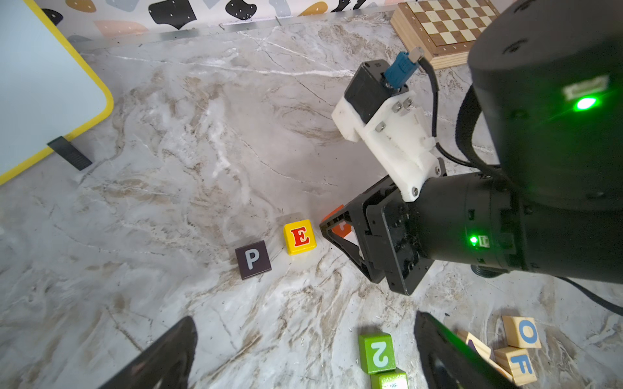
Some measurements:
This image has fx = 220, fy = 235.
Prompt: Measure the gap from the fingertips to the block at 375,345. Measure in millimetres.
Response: About 157 millimetres.

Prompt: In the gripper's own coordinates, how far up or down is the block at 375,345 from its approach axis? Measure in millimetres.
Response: 125 millimetres down.

